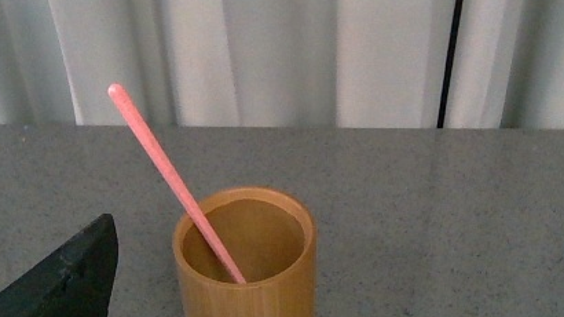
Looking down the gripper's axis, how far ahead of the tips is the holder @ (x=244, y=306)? About 11.7 centimeters, forward only.
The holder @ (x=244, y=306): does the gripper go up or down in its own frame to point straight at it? You'd move down.
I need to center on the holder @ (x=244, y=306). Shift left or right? Left, as far as I can tell.
